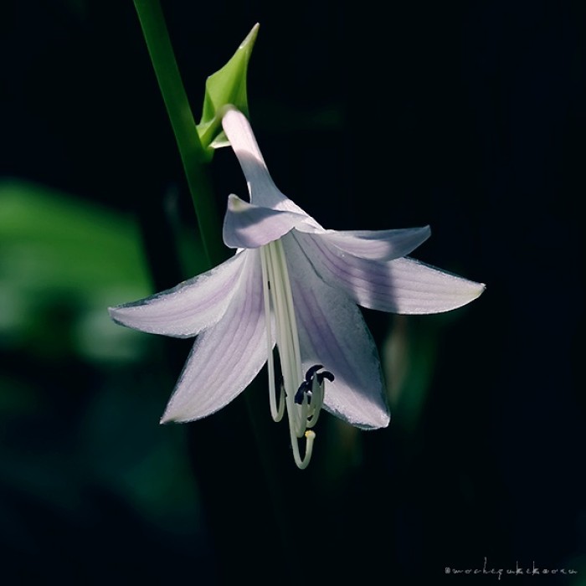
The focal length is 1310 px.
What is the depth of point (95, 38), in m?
0.221
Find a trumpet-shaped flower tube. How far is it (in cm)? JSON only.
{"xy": [293, 307], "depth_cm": 17.1}
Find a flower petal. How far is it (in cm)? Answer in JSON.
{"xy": [336, 345], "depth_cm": 17.2}
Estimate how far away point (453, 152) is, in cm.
22.3
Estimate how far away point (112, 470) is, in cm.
21.7
